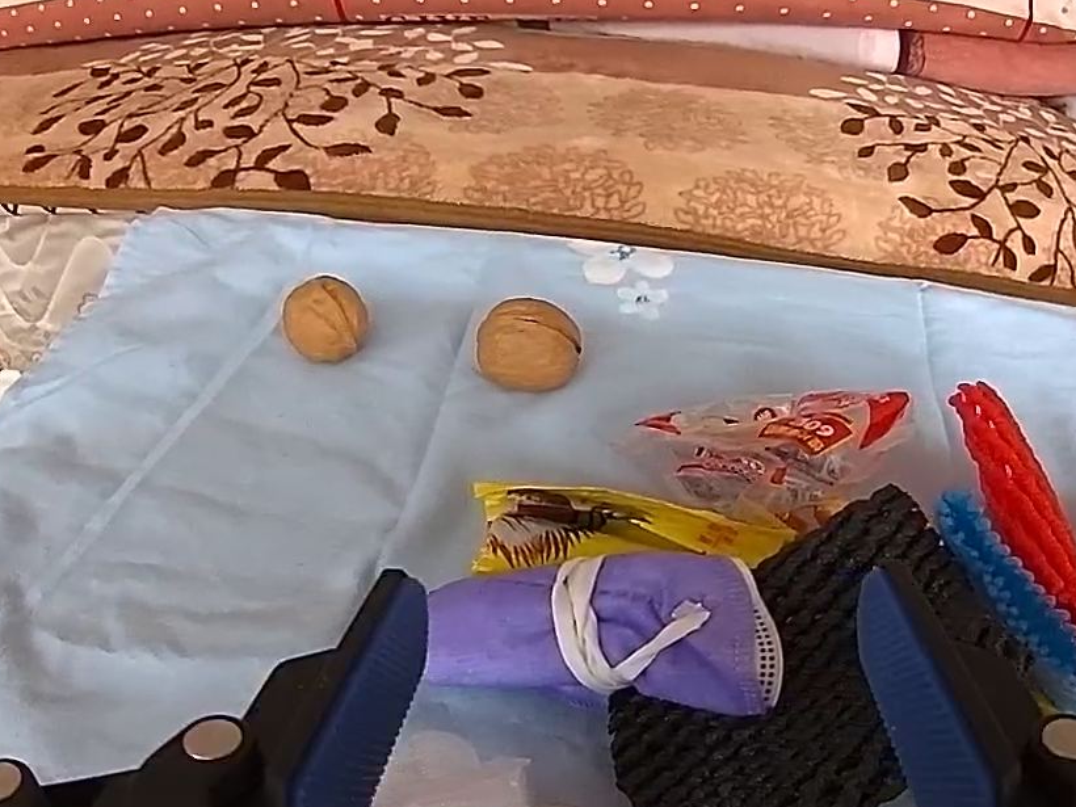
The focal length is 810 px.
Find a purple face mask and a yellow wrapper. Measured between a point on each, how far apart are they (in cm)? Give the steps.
Purple face mask: pixel (672, 626), depth ≈ 17.7 cm
Yellow wrapper: pixel (533, 525), depth ≈ 22.2 cm
Gap in the image plane ≈ 4.0 cm
Depth gap = 22.2 - 17.7 = 4.5 cm
Distance = √(gap in the image plane² + depth gap²) = √(4.0² + 4.5²) = 6.0 cm
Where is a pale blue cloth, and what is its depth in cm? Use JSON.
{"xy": [183, 501], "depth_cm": 23.6}
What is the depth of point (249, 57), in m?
0.564
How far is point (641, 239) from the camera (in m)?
0.472
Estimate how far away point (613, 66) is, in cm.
59.7
